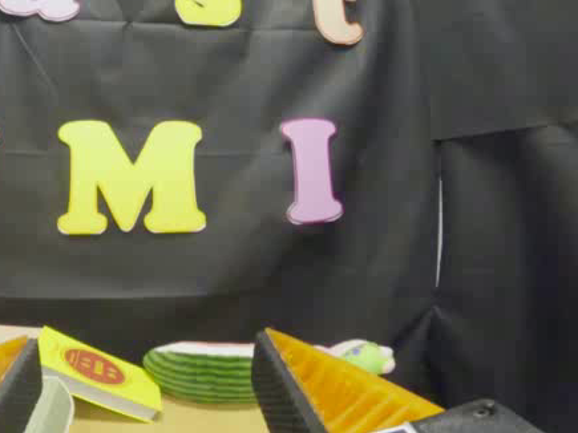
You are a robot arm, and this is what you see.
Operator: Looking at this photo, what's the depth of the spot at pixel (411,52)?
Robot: 1.27 meters.
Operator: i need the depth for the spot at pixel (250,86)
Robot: 1.09 meters.
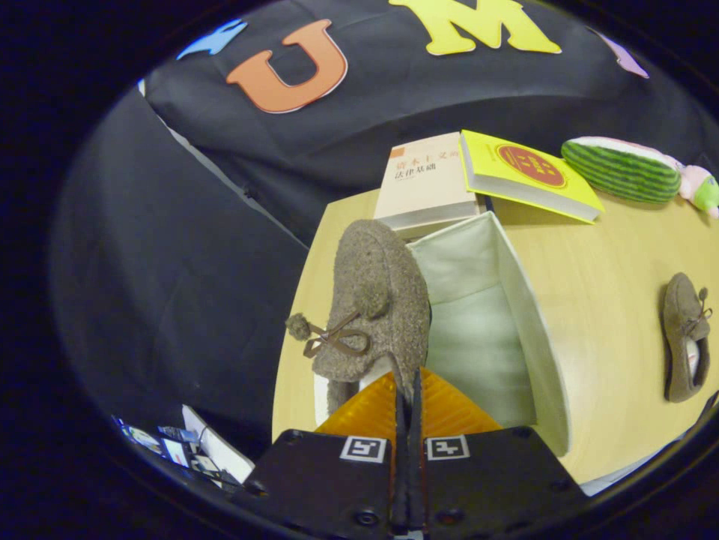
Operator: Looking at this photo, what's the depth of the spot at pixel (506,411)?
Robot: 0.21 meters.
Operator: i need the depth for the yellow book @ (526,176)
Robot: 0.27 meters.
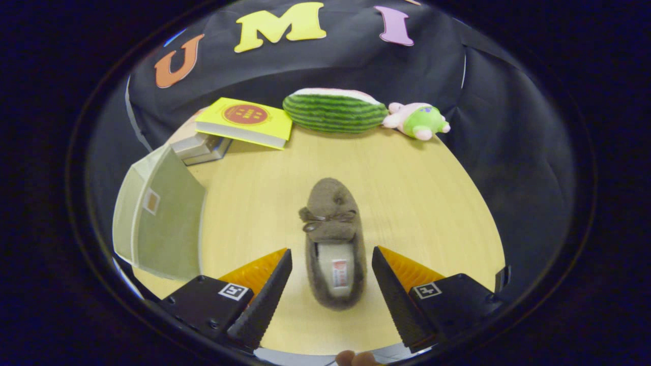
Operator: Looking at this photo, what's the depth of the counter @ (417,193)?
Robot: 0.32 meters.
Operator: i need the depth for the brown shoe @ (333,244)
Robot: 0.19 meters.
